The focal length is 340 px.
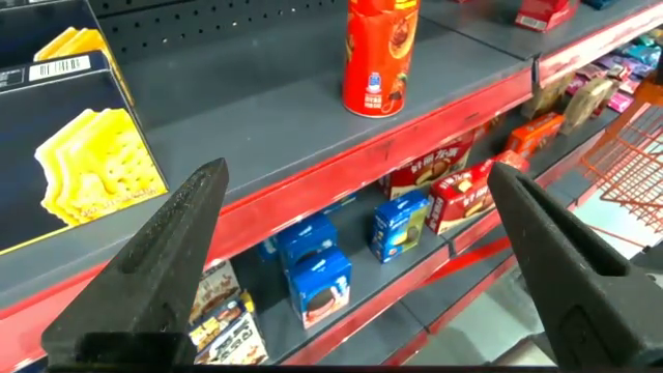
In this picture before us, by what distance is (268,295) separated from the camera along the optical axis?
2.082 ft

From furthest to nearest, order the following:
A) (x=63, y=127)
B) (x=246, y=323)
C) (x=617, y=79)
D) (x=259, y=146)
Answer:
(x=617, y=79) > (x=246, y=323) > (x=259, y=146) > (x=63, y=127)

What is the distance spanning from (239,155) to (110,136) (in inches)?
3.95

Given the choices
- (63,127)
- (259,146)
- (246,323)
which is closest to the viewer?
(63,127)

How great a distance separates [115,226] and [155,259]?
0.190m

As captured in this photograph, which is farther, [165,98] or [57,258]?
[165,98]

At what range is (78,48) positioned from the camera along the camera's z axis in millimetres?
290

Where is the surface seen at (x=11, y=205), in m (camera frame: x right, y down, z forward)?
(-0.195, 0.010, 0.204)

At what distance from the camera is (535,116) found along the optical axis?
100.4 cm

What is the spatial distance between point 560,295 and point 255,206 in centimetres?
21.7

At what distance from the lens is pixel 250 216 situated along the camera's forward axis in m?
0.266

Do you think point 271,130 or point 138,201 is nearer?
point 138,201

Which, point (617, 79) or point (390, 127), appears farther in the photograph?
point (617, 79)

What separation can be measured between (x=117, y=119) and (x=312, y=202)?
155 mm

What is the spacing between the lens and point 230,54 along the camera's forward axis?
439 mm

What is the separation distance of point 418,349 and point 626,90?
107.1 centimetres

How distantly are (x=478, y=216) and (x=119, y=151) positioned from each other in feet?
2.372

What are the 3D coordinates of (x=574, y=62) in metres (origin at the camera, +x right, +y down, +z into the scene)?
(0.354, -0.186, 0.492)

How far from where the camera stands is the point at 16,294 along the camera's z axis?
7.84 inches

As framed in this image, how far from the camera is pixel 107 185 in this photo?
22.9 cm

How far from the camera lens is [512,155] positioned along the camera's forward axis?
758 mm

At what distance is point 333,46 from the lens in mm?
462

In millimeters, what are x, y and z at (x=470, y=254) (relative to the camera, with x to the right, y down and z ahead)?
(469, 219, 1146)
